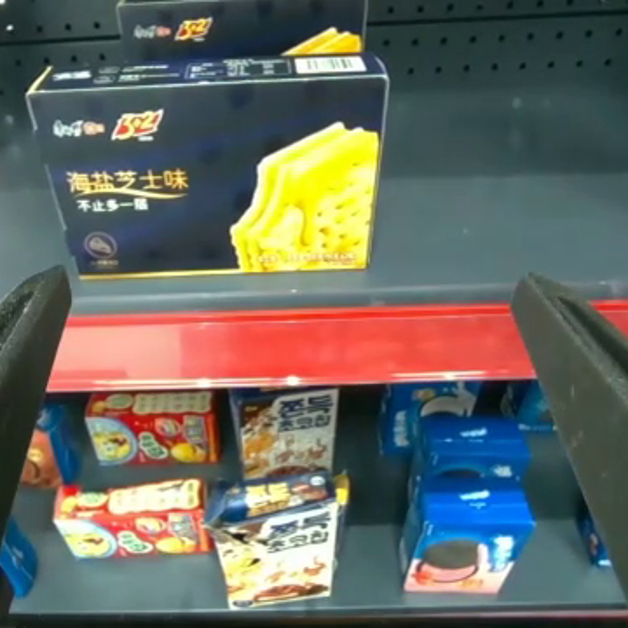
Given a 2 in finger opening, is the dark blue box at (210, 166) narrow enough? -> No.
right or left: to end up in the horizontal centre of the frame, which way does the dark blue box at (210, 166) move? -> Right.
